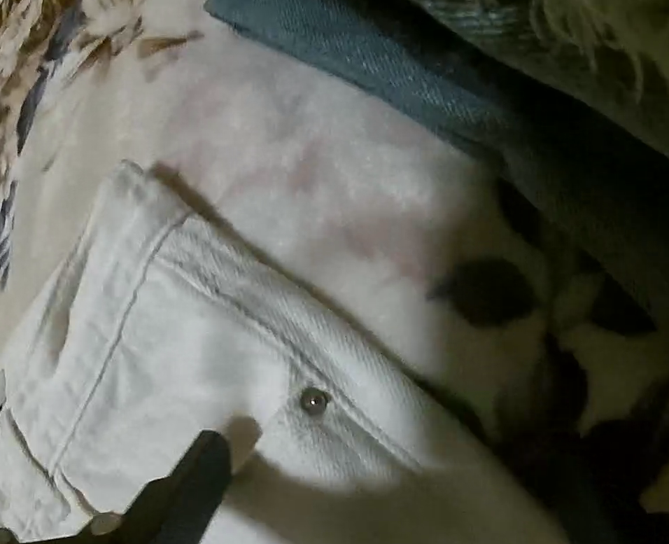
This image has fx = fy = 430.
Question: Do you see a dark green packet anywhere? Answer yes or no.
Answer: no

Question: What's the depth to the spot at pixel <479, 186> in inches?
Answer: 3.7 in.

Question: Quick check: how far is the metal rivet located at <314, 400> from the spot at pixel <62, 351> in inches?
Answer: Looks like 4.2 in.

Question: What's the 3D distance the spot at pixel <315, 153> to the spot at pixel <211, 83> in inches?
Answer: About 1.9 in apart.

